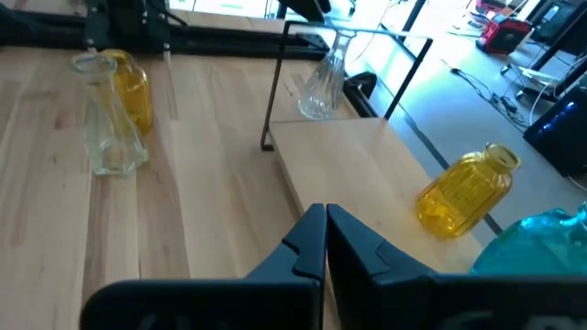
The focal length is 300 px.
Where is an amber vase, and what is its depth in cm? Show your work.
Position in the image: (463, 193)
Edge pixels: (428, 228), (507, 149)
Apparent size = sqrt((507 - 428)^2 + (228 - 149)^2) = 112 px
True size ≈ 11.6 cm
Distance = focal length * true size / apparent size = 300 * 11.6 / 112 = 31.1 cm
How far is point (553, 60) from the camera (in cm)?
326.5
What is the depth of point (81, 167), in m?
0.334
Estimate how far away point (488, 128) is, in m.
2.396
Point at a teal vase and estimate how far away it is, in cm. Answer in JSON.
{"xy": [538, 247], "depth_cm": 24.8}
